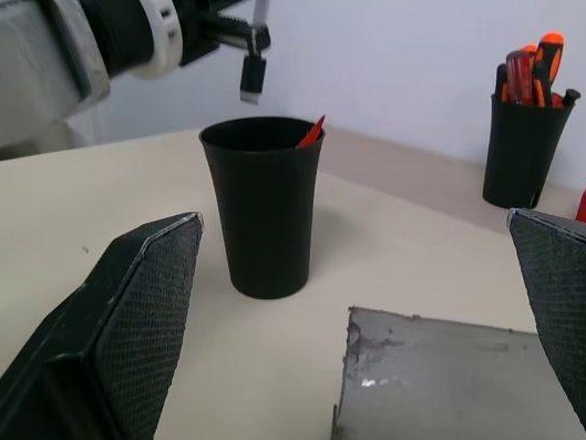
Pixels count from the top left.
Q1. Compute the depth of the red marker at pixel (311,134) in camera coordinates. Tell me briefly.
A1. About 29.6cm from the camera.

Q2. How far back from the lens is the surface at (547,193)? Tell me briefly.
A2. Depth: 48.9cm.

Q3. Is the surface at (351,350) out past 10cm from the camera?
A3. yes

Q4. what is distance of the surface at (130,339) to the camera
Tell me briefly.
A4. That's 6.6cm.

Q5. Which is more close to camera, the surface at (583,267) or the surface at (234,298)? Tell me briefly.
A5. The surface at (583,267), it seems.

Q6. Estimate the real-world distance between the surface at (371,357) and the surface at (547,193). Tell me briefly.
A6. Around 37.0cm, point to point.

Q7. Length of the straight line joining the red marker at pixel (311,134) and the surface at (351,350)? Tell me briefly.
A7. Best guess: 14.3cm.

